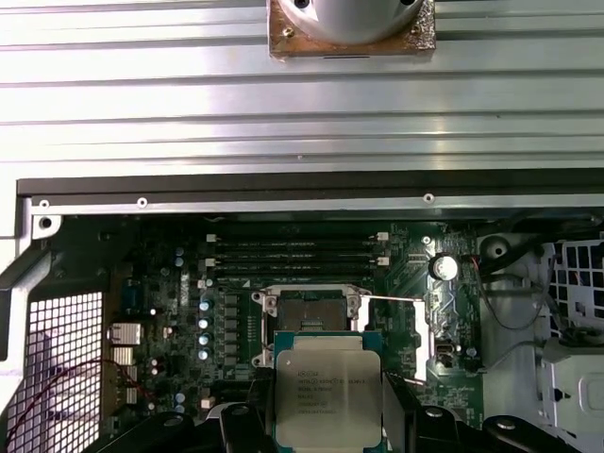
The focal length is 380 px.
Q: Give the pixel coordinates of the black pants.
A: I can't find the black pants in this picture.
